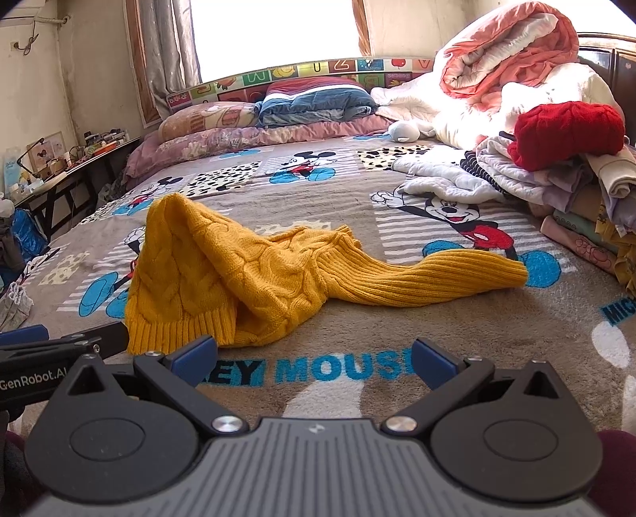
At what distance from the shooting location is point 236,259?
0.303 m

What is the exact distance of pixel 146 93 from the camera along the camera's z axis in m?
1.514

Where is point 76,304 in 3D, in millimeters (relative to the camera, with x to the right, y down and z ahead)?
(-437, 66, 412)

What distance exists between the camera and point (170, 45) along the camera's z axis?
126.0cm

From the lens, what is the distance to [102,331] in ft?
0.437

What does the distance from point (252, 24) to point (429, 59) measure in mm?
1110

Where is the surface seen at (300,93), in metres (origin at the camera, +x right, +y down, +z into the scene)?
(-0.071, -0.863, 1.280)

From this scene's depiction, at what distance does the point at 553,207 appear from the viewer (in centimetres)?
38.2

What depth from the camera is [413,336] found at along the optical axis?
287 mm

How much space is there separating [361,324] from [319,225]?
10.04 inches

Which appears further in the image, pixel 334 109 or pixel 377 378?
pixel 334 109

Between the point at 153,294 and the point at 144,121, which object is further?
the point at 144,121

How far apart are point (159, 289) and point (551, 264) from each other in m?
0.536

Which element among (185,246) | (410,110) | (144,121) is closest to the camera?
(185,246)

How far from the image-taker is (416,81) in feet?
4.365

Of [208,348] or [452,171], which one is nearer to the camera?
[208,348]

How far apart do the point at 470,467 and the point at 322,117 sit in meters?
1.416

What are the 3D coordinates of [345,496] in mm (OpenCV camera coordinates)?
(5, 36, 36)

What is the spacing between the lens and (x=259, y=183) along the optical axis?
784mm

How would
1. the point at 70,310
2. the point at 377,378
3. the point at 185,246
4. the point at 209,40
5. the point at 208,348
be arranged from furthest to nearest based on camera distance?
the point at 209,40 → the point at 70,310 → the point at 185,246 → the point at 377,378 → the point at 208,348

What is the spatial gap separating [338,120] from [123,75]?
5.353 feet

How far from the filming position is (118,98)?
5.023ft

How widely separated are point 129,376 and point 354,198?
57.3 cm
